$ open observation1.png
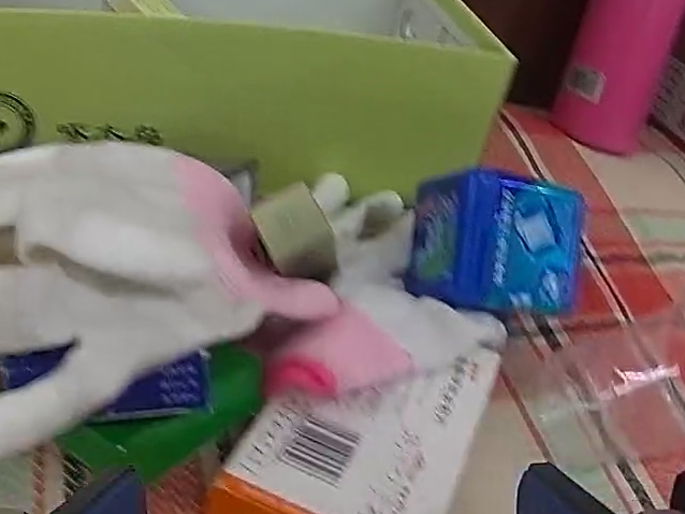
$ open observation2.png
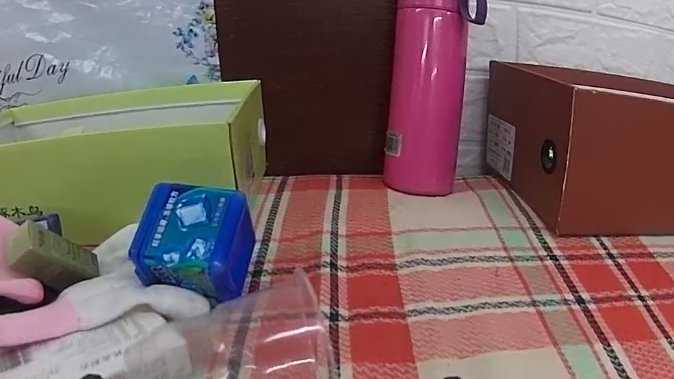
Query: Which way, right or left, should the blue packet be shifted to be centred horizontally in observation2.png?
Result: right
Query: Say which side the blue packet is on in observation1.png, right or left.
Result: right
